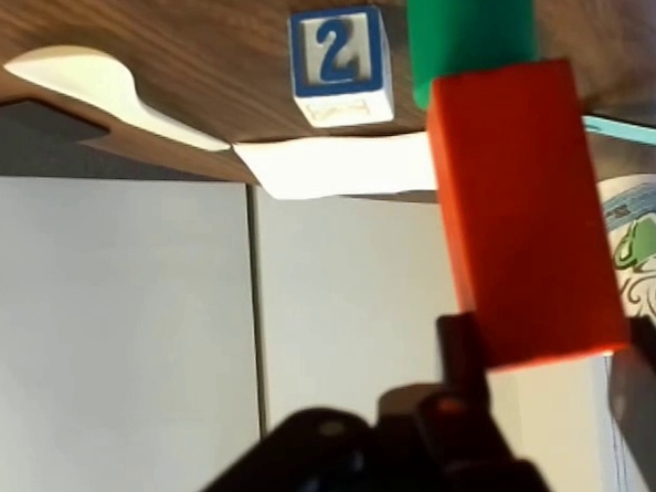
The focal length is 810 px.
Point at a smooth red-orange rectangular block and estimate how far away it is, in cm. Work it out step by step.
Pixel: (520, 209)
Endpoints: (491, 71), (552, 359)
Apparent size = √((552 - 491)² + (359 - 71)²) = 294 px
Physical size ≈ 5.9 cm
Distance = focal length · physical size / apparent size = 810 · 5.9 / 294 = 16.3 cm
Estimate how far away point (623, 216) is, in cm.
52.7
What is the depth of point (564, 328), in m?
0.15
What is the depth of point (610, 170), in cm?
51.8
